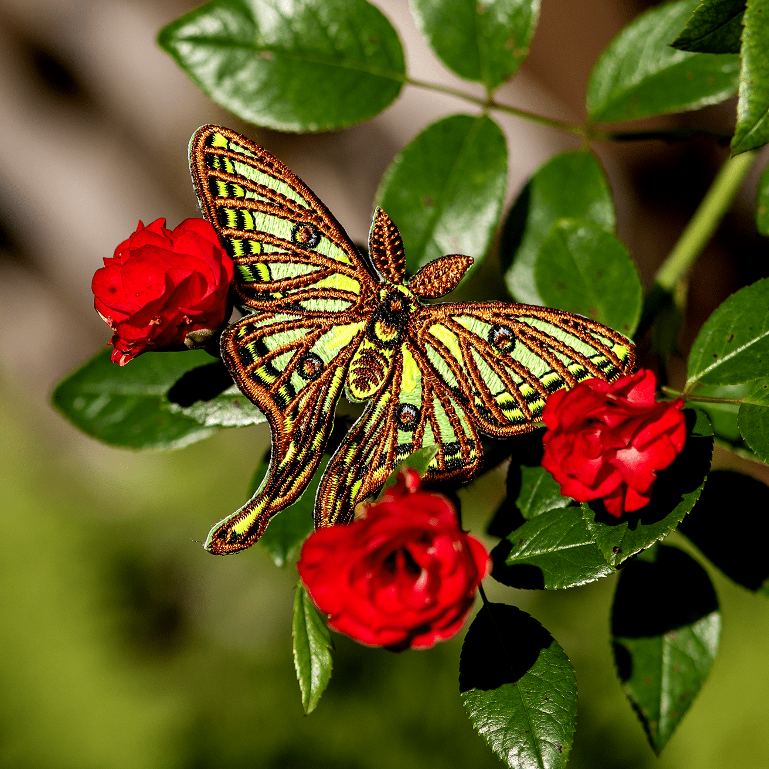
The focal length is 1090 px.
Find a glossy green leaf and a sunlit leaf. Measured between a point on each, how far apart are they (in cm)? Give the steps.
Glossy green leaf: at (146, 402), depth: about 24.1 cm
Sunlit leaf: at (446, 189), depth: about 24.0 cm
Difference in the image plane: about 8.1 cm
Depth difference = 24.1 - 24.0 = 0.1 cm
Straight-line distance = sqrt(difference in the image plane^2 + depth difference^2) = sqrt(8.1^2 + 0.1^2) = 8.1 cm
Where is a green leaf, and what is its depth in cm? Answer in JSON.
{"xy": [663, 638], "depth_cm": 24.3}
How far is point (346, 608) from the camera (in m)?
0.174
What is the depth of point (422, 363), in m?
0.191
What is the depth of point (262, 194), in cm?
19.2
